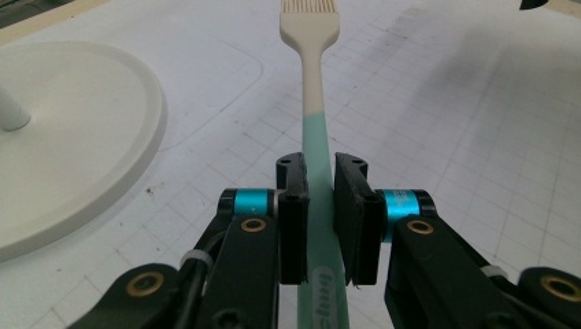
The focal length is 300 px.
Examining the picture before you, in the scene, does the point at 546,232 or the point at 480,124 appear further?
the point at 480,124

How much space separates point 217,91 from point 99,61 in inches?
4.36

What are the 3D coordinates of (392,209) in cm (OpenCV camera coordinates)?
(2.6, 1.2, 7.5)

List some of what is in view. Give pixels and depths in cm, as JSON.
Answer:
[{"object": "flat silicone brush", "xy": [315, 76], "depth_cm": 12.3}]

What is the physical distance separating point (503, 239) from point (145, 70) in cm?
30.5

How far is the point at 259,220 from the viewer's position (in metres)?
0.071

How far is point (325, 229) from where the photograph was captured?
88 millimetres

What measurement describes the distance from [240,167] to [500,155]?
0.205 metres

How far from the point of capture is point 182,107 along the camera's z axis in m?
0.250

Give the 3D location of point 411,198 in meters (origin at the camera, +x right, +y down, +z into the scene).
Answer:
(0.032, 0.009, 0.077)

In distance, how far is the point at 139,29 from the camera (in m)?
0.315

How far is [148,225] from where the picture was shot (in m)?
0.187

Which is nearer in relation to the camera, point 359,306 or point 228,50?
point 359,306

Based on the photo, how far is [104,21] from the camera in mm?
321

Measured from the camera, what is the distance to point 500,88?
0.933 ft

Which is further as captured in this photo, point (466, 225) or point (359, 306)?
point (466, 225)

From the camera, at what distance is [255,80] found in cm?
27.4

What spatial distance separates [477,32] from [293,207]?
38.5 centimetres
